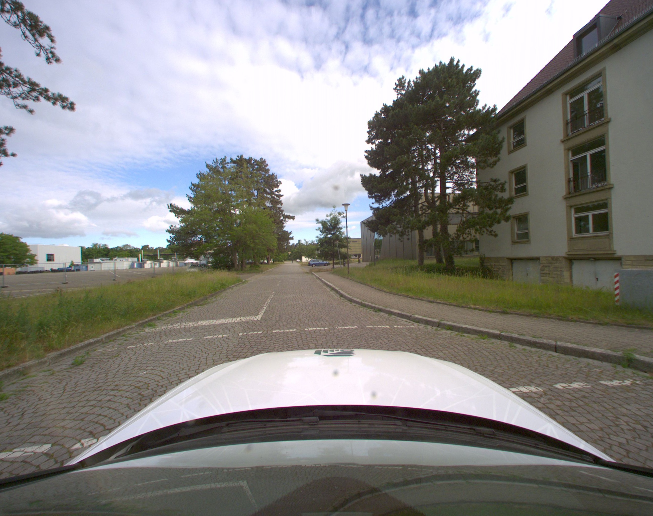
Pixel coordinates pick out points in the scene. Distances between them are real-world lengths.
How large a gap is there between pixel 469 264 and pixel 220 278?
77.0 feet

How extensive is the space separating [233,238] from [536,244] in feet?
96.7

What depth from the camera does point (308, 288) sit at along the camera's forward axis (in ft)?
43.6

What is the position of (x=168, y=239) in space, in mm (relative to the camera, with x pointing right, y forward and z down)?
(-24323, 36668, -2528)

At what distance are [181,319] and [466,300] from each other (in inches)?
329

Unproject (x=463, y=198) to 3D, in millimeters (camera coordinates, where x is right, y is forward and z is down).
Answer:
(8576, 15790, -3690)

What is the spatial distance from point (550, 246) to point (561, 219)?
183 cm

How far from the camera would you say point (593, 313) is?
526 cm

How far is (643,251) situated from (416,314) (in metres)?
14.2

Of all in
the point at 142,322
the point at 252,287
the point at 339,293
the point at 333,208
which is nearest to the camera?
the point at 142,322

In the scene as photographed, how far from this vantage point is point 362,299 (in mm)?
8951

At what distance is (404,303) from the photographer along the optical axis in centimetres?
785

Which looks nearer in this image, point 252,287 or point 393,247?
point 252,287

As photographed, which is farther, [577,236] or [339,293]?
[577,236]

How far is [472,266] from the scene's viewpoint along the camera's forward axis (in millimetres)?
22319

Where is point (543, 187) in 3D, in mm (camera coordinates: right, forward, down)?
(14460, 16644, -4656)

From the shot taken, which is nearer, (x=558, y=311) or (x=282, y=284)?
(x=558, y=311)

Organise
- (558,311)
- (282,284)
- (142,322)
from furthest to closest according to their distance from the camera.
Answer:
(282,284) > (142,322) > (558,311)

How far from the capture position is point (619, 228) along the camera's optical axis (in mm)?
12873

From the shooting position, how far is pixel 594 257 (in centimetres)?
1400

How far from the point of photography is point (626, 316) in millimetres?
4899

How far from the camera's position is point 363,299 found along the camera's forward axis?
29.4 feet

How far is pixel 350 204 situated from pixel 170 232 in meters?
29.4
